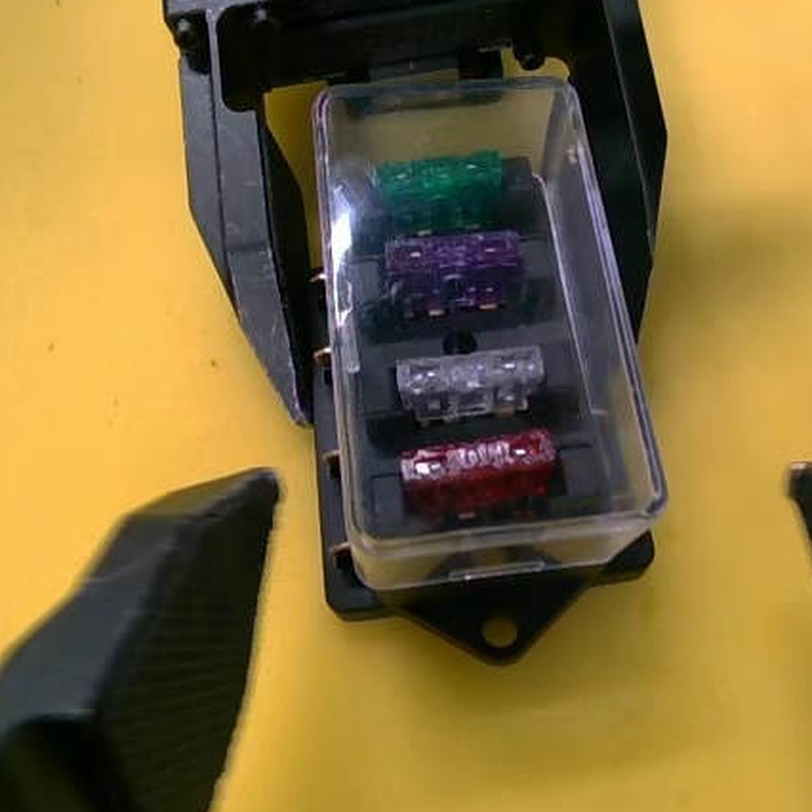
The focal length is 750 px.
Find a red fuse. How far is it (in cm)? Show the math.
Position in the image: (475, 471)
Edge pixels: (406, 488), (558, 462)
Size in the image = sqrt((558 - 406)^2 + (488 - 462)^2) = 154 px
Real size ≈ 2.1 cm
Distance from the camera = focal length * real size / size in the image = 750 * 2.1 / 154 = 10.2 cm
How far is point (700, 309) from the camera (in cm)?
13.7
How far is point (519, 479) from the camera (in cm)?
10.4
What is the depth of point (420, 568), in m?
0.10
